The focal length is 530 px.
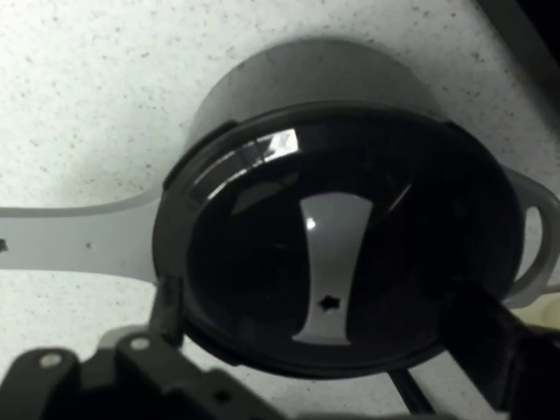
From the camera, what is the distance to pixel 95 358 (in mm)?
116

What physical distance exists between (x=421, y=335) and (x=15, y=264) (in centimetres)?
14.2

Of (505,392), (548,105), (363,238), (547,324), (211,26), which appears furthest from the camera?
(547,324)

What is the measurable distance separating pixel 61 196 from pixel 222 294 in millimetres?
127

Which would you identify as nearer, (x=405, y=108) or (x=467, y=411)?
(x=405, y=108)

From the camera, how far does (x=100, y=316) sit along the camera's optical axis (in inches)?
11.60

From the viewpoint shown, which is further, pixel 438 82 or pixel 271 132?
pixel 438 82

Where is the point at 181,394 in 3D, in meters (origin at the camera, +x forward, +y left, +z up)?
(0.091, 0.017, -0.032)

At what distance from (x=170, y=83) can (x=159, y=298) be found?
0.115m

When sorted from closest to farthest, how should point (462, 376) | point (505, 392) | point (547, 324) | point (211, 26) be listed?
1. point (505, 392)
2. point (211, 26)
3. point (547, 324)
4. point (462, 376)

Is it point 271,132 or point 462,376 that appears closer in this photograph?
point 271,132

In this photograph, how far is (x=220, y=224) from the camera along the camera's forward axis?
151 mm

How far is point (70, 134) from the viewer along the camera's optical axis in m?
0.232

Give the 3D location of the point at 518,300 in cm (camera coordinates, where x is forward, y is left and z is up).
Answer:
(18.9, -7.9, -3.1)

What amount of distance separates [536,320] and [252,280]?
0.630ft

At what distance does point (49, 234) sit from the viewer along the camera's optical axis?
0.173m

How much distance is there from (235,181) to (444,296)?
0.236ft

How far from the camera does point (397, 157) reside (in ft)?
0.465

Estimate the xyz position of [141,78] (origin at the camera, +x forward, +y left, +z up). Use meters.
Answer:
(0.219, 0.058, 0.055)

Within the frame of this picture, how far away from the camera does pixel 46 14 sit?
0.204 m

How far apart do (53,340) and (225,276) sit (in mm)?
197

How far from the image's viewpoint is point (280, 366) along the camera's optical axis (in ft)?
0.619

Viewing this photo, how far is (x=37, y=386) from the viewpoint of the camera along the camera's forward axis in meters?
0.096
